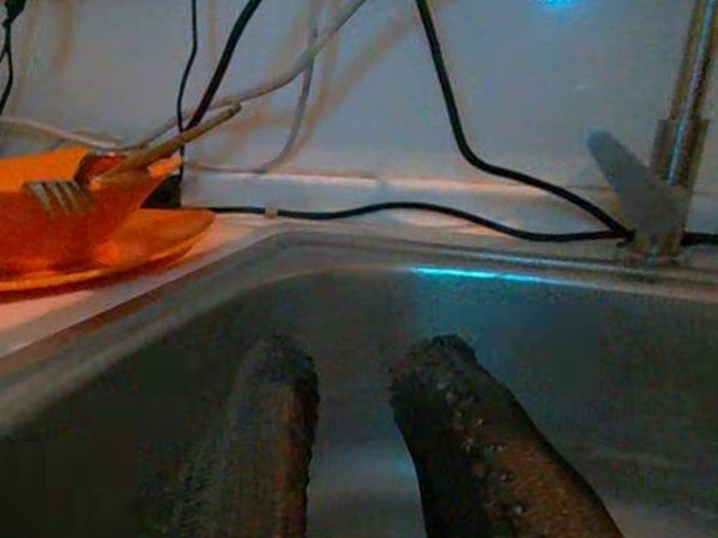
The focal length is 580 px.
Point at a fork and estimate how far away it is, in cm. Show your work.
Position in the image: (61, 197)
Edges: (42, 204), (229, 119)
Size in pixels = sqrt((229 - 42)**2 + (204 - 119)**2) = 205 px
Real size ~ 10.4 cm
Depth = focal length * real size / size in pixels = 580 * 10.4 / 205 = 29.4 cm
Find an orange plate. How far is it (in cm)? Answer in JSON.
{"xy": [164, 233], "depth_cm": 39.6}
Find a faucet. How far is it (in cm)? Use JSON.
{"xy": [656, 190], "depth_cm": 32.5}
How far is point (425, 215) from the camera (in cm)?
45.6
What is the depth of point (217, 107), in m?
0.483
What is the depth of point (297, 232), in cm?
44.5
